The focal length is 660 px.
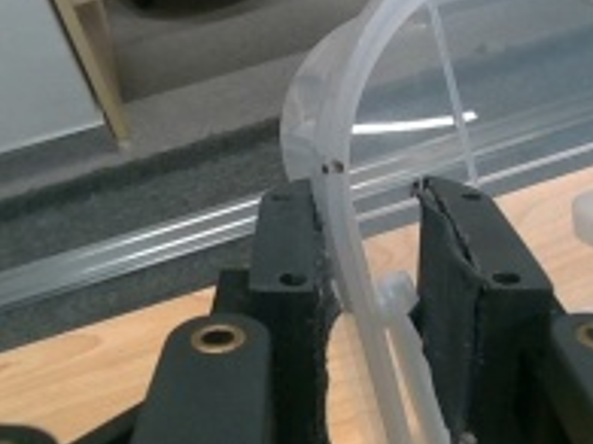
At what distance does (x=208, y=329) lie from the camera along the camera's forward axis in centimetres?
7.2

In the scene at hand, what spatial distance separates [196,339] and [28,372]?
319 mm

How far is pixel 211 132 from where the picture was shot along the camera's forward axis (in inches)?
55.70

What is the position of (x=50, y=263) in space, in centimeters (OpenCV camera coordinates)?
(-45.6, 7.5, 123.1)

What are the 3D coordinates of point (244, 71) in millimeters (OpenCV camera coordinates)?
(-121, -356, 1548)

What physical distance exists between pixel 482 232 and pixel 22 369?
12.79 inches

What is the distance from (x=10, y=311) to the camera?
116.7 cm

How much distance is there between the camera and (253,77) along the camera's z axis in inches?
60.04

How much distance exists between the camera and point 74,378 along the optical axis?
348 mm

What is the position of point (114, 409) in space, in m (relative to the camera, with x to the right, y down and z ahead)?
(-0.090, 0.093, 0.332)

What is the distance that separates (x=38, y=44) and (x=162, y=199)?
368 mm

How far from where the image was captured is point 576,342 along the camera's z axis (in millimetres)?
69

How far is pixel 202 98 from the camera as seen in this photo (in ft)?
4.92

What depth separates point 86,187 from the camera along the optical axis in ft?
4.48

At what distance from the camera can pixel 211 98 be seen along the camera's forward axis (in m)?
1.50

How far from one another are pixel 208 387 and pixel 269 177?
49.45 inches
